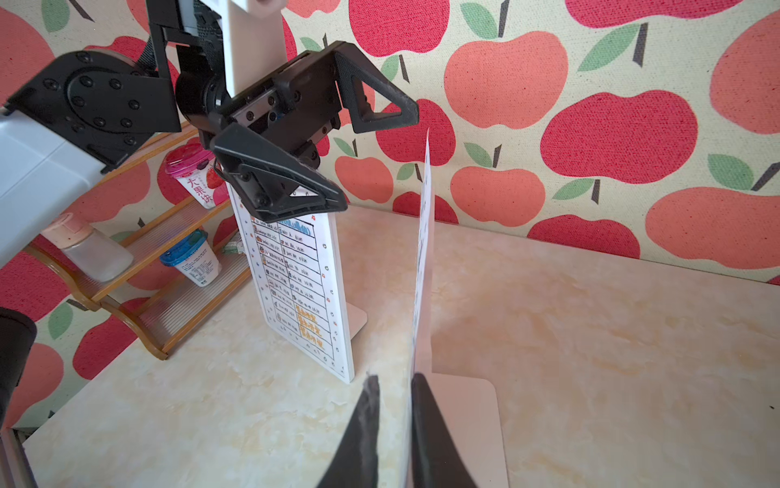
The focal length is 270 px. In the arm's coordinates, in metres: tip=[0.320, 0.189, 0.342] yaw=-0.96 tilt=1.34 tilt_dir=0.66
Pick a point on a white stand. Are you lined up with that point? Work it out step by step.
White stand: at (356, 321)
Where the gripper would land, going straight down: below the picture
Gap right in the picture ~ -0.133 m
Gap up in the picture ~ 0.247 m
Picture right, in the arm's axes = (cos(yaw), sin(yaw)) = (cos(-0.96), sin(-0.96)) = (0.574, -0.819)
Picture up, in the arm's axes = (-sin(yaw), cos(yaw)) = (0.819, 0.574)
Move = gap right * picture right + gap up * picture up = -0.133 * (0.574, -0.819) + 0.247 * (0.819, 0.574) = (0.126, 0.251) m
Goal = tip + move = (0.320, 0.189) + (0.126, 0.251) = (0.446, 0.440) m
Length of the move = sqrt(0.126**2 + 0.251**2) = 0.281 m
Lined up (within 0.02 m)? 0.281 >= 0.02, so no
